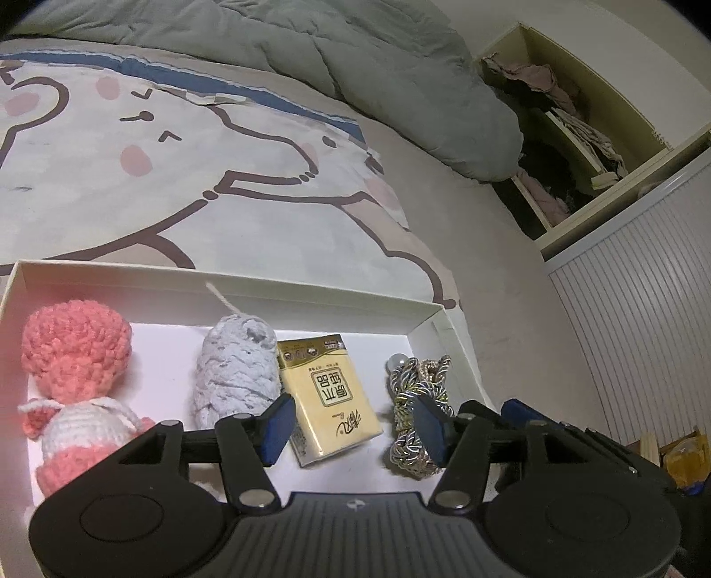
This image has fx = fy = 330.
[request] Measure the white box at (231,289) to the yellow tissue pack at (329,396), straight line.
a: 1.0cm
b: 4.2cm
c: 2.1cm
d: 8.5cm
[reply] d
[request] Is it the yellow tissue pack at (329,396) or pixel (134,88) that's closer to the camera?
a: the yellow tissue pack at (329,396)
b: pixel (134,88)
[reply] a
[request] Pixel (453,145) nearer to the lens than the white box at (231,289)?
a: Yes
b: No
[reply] b
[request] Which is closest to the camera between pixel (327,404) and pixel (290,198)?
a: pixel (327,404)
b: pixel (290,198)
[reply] a
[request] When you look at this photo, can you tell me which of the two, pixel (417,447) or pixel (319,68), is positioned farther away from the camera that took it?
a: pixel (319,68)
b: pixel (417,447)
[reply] a
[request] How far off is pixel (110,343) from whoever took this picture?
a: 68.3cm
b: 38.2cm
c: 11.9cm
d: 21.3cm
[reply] c
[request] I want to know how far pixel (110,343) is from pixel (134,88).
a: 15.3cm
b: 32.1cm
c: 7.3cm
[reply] b
